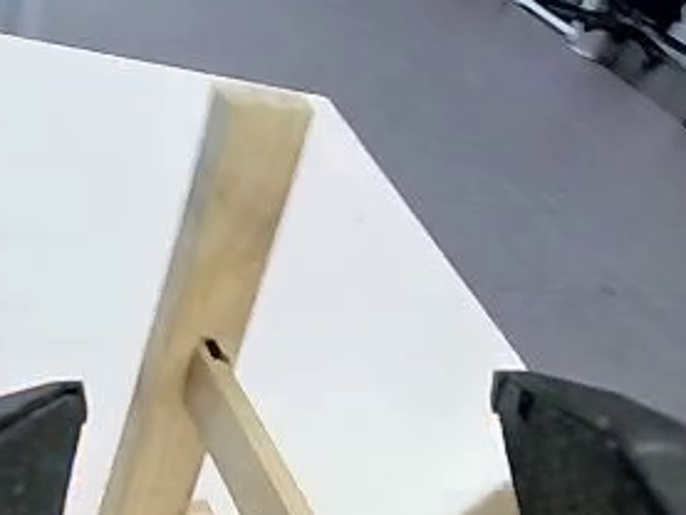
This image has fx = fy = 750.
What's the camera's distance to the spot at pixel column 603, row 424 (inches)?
It's 3 inches away.
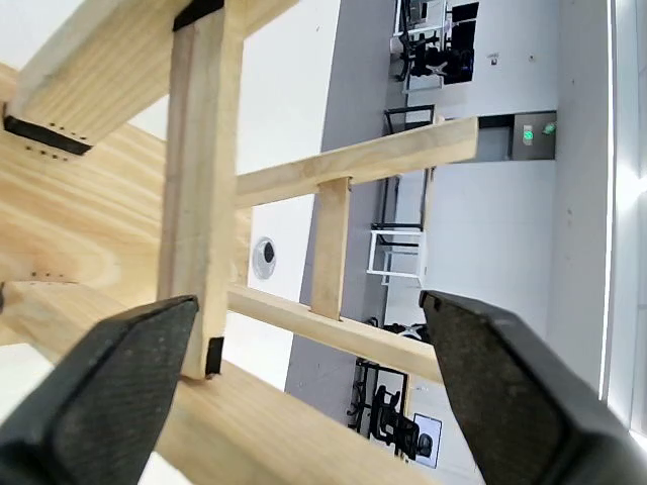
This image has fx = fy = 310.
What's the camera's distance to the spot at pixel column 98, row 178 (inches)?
It's 8 inches away.
